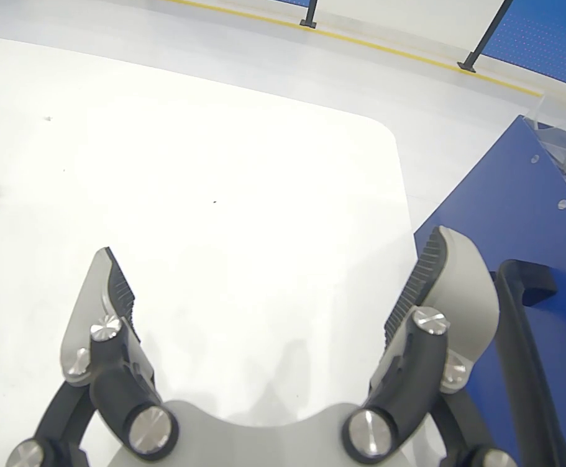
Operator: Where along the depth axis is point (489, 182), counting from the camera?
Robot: 27.5 cm
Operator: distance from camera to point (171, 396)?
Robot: 20.8 cm
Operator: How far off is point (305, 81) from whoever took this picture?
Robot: 210.6 cm
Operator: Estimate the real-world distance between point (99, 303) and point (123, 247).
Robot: 20.4 cm
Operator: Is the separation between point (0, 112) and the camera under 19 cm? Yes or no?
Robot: no
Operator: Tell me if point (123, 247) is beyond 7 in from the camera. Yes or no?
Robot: yes
